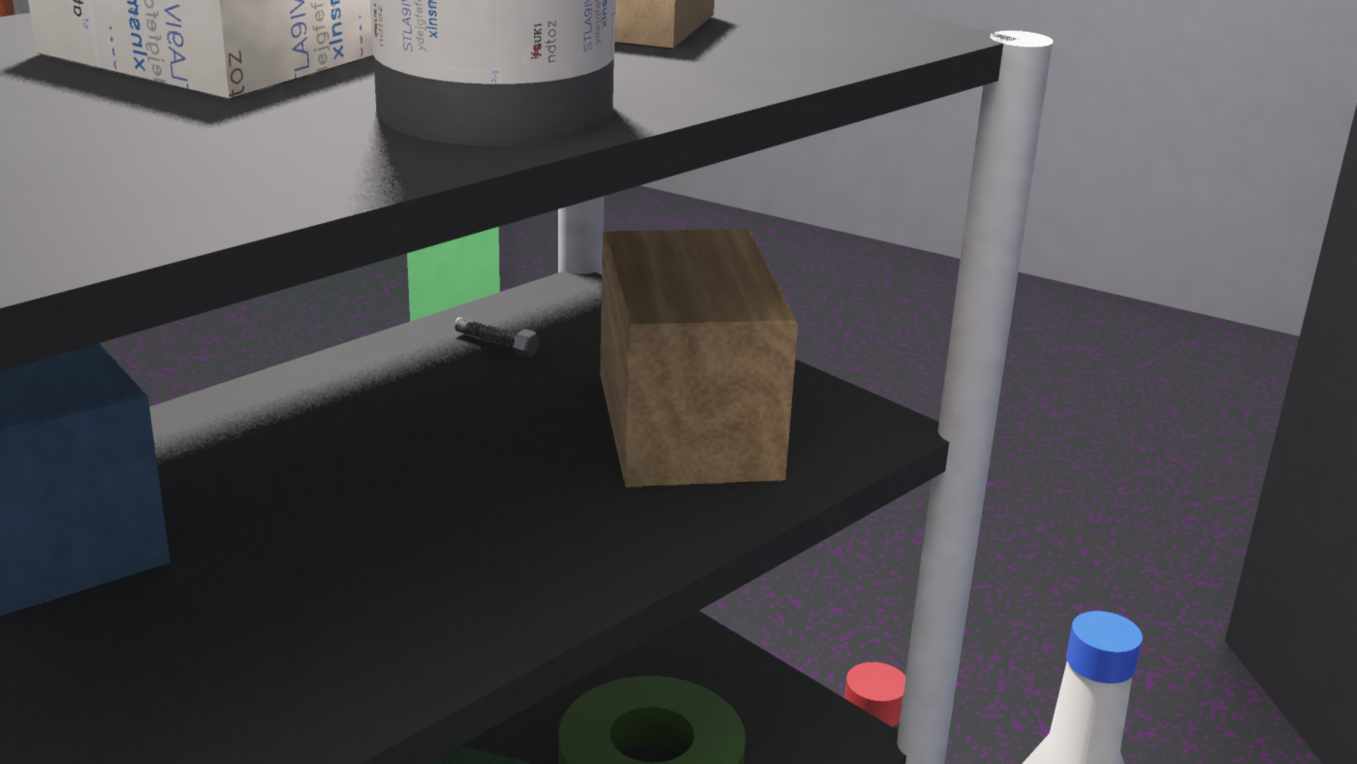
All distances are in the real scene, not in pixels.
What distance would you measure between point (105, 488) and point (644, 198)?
372.0cm

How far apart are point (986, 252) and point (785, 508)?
0.352 ft

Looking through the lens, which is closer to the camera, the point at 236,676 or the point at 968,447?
the point at 236,676

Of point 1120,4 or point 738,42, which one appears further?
point 1120,4

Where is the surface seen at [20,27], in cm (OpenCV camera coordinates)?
(-19.1, -10.3, 43.9)

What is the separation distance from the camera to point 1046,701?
2.22 meters

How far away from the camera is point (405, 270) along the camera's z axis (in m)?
3.59

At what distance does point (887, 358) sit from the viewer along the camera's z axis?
3255mm

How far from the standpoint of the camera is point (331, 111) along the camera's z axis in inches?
14.85

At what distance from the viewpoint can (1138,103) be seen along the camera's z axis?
3429mm

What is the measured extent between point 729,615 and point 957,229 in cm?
169.0

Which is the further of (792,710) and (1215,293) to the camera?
(1215,293)

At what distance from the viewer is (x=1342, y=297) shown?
2027 millimetres

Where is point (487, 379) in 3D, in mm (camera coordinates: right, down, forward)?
(-71, -1, 561)

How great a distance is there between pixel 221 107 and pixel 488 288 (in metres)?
1.93

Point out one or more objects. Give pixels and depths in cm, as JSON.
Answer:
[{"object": "bolt", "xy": [495, 334], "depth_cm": 58.2}]

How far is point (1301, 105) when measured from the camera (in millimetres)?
3258

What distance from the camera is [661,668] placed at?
0.64 m
